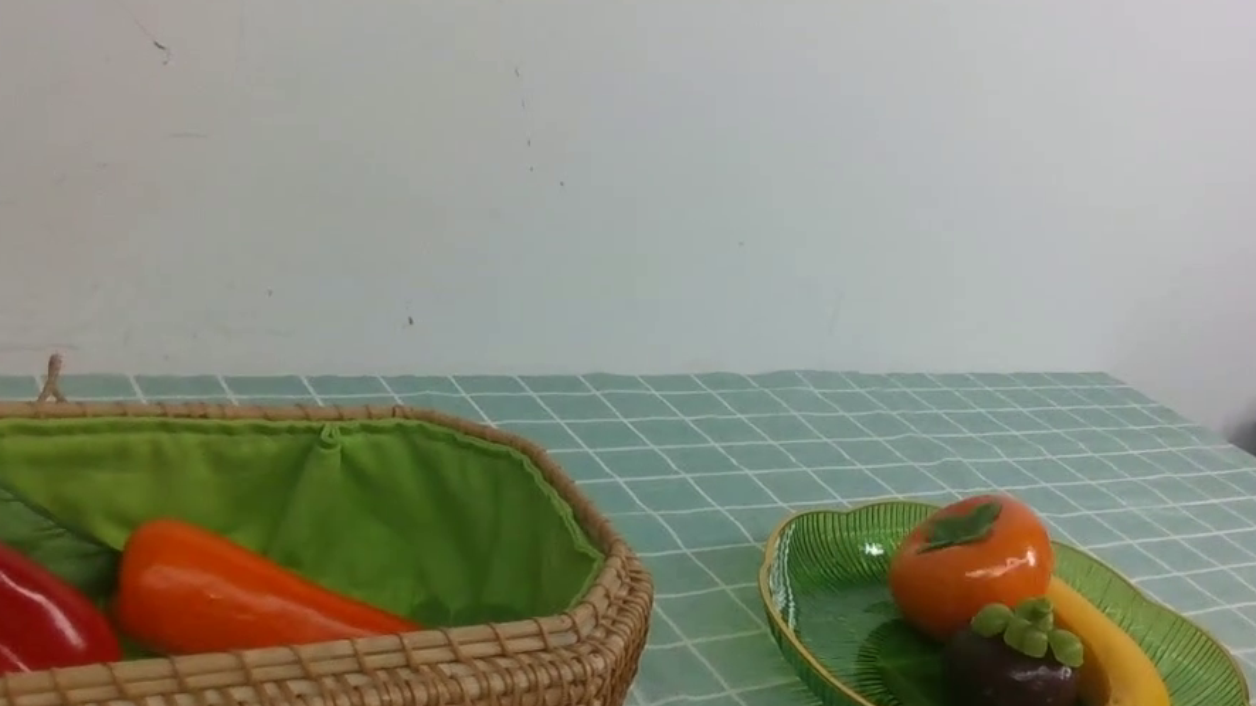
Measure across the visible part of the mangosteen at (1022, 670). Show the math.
Actual size ≈ 6.2 cm
Edge pixels: (946, 682), (1081, 661)
Size in the image = √((1081 − 946)² + (682 − 661)²) = 137 px
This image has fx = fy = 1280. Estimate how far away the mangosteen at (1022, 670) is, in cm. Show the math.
Depth = focal length × actual size ÷ size in the image = 1280 × 6.2 ÷ 137 = 57.9 cm
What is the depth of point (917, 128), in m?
0.984
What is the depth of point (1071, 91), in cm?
104.3
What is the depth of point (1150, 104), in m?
1.102
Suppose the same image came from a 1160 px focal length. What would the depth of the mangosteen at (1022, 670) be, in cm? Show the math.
Depth = focal length × actual size ÷ size in the image = 1160 × 6.2 ÷ 137 = 52.5 cm
